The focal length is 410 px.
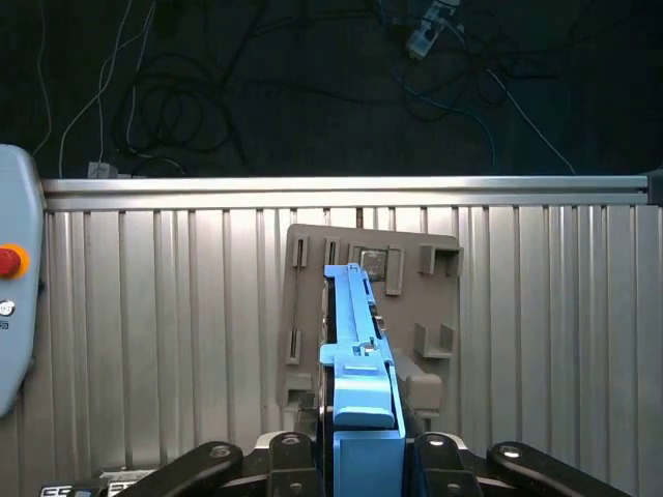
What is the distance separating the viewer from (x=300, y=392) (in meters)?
0.46

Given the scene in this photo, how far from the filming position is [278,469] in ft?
0.31

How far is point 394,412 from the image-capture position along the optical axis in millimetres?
122

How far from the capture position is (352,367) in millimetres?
129

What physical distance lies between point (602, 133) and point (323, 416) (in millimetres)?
1711

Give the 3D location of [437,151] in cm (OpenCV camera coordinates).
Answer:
(36.2, -35.0, 139.7)

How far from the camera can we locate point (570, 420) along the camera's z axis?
52.5cm

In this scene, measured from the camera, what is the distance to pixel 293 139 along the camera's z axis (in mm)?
1349

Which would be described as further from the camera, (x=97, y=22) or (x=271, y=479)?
(x=97, y=22)

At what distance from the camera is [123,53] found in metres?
1.30

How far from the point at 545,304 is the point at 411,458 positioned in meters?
0.48

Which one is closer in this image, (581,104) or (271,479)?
(271,479)

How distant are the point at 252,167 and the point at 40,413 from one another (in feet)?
3.26

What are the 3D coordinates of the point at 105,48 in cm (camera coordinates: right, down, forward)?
(-72.9, -66.3, 130.3)

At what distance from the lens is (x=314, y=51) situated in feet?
4.40

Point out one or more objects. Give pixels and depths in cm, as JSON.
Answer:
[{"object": "power strip", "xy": [424, 31], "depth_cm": 136.9}]

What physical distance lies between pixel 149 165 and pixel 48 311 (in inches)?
37.53
